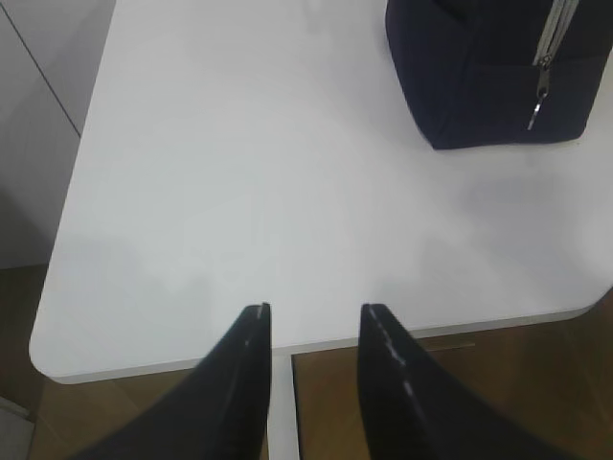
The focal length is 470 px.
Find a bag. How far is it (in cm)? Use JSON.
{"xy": [499, 67], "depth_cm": 35.2}
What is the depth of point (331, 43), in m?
0.543
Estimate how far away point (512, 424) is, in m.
0.070
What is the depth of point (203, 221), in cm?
40.1
